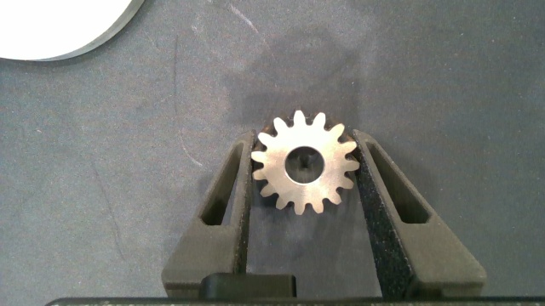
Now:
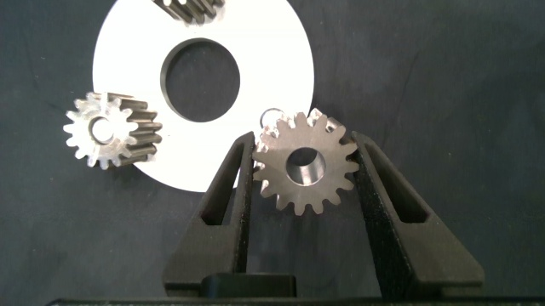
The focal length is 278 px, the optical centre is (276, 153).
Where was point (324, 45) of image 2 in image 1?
out of view
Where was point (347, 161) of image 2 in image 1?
on the gripper
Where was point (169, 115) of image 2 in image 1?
out of view
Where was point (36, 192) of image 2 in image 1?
out of view
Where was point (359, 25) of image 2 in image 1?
out of view
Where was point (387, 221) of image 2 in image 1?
on the gripper
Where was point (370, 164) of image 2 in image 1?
on the gripper
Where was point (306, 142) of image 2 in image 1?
moved
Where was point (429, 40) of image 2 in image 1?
out of view
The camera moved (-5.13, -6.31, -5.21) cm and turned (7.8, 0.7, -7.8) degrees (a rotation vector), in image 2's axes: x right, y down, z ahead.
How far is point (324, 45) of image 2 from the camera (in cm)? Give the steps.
In image 1: out of view, so can't triangulate
Depth: about 16.7 cm
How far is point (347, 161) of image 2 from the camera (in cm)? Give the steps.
In image 1: it moves with the camera, so can't triangulate
Depth: about 10.6 cm
